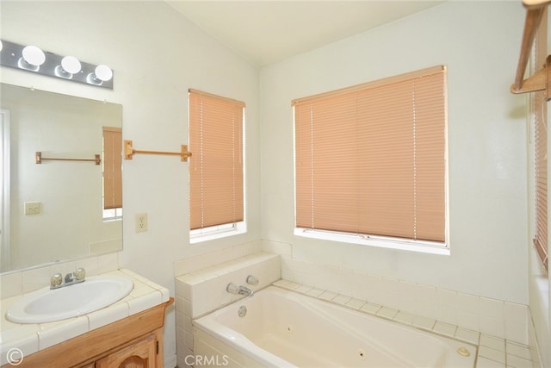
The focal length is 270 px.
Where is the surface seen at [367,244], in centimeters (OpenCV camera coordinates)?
(72, 47, 215)

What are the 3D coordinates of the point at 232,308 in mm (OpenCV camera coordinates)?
(-332, 966, 2139)

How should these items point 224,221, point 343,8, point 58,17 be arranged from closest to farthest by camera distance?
point 58,17 < point 343,8 < point 224,221

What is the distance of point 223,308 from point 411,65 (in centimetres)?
225

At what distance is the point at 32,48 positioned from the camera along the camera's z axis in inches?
56.8

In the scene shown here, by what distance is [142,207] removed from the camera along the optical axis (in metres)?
1.92

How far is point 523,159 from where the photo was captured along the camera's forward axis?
157cm

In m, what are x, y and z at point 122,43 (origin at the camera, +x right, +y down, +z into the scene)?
(-1.02, -0.94, 1.84)

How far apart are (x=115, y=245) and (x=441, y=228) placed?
216cm

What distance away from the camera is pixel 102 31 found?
1.74 metres

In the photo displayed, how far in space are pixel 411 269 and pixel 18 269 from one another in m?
2.38

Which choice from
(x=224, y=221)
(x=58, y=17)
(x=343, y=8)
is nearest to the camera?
(x=58, y=17)

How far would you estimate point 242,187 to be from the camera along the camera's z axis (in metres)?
2.68

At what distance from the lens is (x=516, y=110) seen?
159 cm

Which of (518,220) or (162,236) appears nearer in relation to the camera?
(518,220)

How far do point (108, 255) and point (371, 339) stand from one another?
1.85 metres

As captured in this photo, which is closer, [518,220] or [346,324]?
[518,220]

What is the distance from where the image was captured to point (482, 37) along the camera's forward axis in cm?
168

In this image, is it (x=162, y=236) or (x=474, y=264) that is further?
(x=162, y=236)

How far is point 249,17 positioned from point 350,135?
4.01ft

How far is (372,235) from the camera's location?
2.16 metres

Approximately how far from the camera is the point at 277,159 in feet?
8.91

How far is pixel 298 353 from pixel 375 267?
922 mm
